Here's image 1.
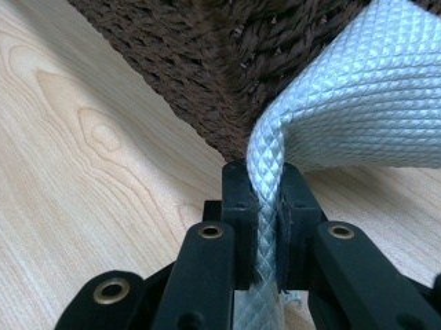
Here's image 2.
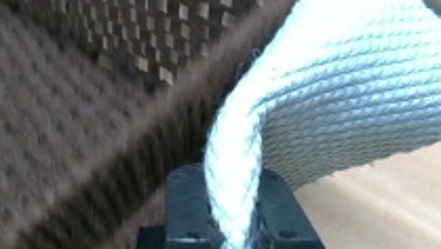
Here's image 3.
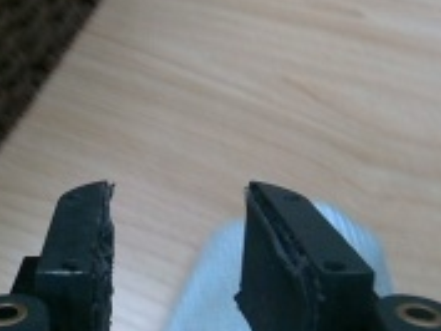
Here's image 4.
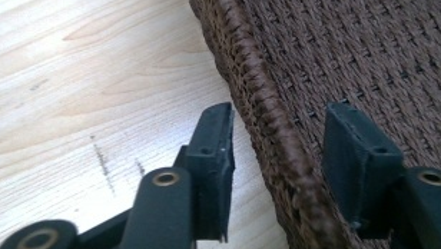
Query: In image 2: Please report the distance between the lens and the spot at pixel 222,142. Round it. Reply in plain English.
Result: The photo places the spot at pixel 222,142 at a depth of 9 centimetres.
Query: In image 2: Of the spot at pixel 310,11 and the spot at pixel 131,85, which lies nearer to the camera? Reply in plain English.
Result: The nearer to the camera, of the spot at pixel 310,11 and the spot at pixel 131,85, is the spot at pixel 310,11.
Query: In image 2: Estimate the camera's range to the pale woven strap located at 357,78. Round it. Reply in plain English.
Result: The pale woven strap located at 357,78 lies at roughly 10 centimetres from the camera.
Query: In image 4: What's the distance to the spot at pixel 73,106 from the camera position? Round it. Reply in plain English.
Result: By my estimate, the spot at pixel 73,106 is 22 centimetres from the camera.
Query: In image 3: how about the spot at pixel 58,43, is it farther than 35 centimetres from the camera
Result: Nope
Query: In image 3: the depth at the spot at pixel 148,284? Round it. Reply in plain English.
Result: Measured from the camera, the spot at pixel 148,284 is 20 centimetres away.
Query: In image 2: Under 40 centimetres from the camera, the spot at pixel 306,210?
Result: Yep
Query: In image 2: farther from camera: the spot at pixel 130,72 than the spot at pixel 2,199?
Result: Yep
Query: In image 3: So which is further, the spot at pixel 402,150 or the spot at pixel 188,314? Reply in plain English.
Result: Of the spot at pixel 402,150 and the spot at pixel 188,314, the camera is farther from the spot at pixel 402,150.
